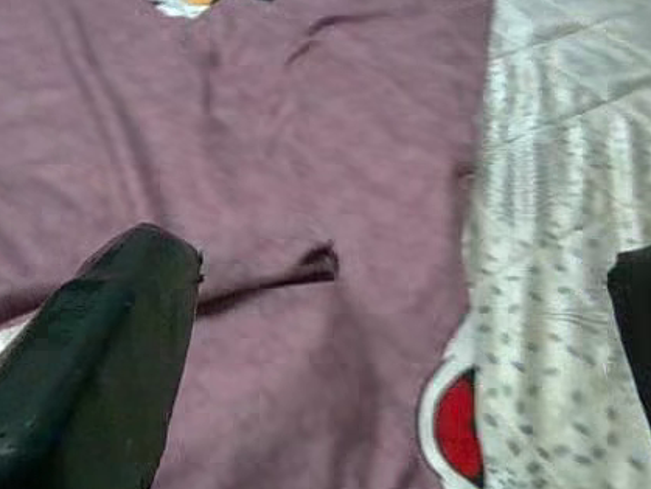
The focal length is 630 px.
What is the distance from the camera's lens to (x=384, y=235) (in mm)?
368

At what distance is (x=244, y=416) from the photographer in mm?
240

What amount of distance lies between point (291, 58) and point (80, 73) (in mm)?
155

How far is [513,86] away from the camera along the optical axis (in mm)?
532

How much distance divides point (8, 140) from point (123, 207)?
0.100 meters

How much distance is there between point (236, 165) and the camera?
0.413 metres

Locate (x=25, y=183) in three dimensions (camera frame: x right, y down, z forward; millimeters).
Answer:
(-180, -37, 392)

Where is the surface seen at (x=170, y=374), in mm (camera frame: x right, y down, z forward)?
(-21, 18, 89)

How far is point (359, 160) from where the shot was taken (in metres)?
0.411

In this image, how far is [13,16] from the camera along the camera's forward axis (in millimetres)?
514

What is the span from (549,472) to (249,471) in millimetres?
161

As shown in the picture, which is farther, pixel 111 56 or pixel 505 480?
pixel 111 56

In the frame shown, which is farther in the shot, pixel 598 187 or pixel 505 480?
pixel 598 187

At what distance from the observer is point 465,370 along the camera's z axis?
0.329 m

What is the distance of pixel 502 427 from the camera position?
0.326m

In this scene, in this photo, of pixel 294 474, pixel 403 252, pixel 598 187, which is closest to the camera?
pixel 294 474

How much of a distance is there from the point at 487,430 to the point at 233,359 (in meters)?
0.147

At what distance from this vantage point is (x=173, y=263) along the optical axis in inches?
3.62

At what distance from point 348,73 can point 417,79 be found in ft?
0.172

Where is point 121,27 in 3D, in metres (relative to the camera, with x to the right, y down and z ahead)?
(-0.161, -0.173, 0.511)

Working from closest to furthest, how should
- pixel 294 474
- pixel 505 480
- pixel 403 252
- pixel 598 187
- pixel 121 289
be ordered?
1. pixel 121 289
2. pixel 294 474
3. pixel 505 480
4. pixel 403 252
5. pixel 598 187

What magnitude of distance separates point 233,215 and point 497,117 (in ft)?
0.794
